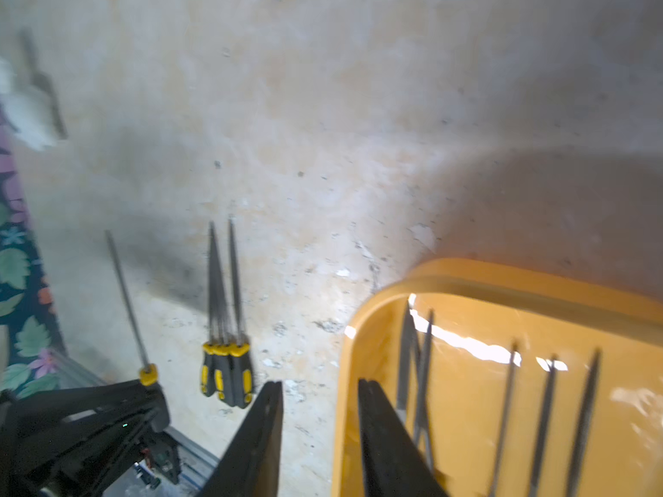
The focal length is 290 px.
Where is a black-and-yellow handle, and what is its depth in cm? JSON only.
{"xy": [206, 377], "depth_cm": 30.6}
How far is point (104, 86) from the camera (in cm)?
30.8
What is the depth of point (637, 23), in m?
0.118
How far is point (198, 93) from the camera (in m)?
0.243
